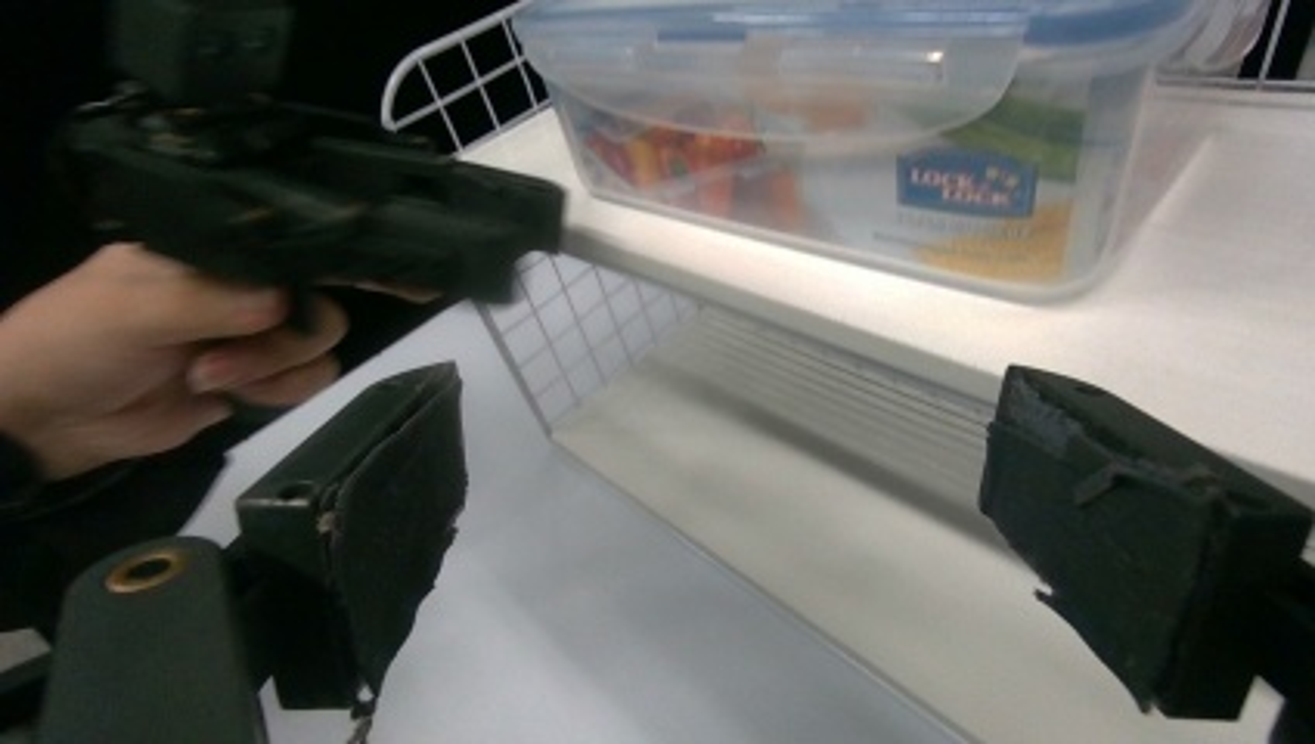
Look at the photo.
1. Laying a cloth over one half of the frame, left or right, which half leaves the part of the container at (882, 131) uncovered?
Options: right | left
left
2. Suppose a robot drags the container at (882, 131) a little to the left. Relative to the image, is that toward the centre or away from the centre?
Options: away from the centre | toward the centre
toward the centre
